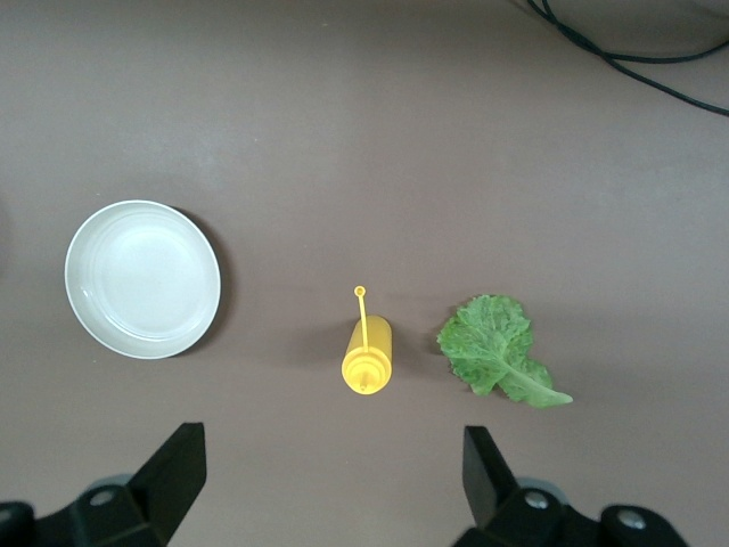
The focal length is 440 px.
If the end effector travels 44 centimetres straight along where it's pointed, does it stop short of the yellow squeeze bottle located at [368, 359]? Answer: No.
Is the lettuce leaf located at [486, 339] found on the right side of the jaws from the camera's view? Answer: Yes.
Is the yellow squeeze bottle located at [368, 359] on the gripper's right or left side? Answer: Right, judging by the image.
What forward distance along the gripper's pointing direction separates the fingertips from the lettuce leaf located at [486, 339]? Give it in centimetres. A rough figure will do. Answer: 37 centimetres from the fingertips.
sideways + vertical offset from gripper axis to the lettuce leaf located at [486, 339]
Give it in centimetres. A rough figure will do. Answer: To line the gripper up with the lettuce leaf located at [486, 339] in its own frame, it should move 16 centimetres right and 6 centimetres down.
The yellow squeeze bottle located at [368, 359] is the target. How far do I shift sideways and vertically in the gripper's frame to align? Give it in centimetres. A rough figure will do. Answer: It's 1 centimetre to the right and 5 centimetres down.
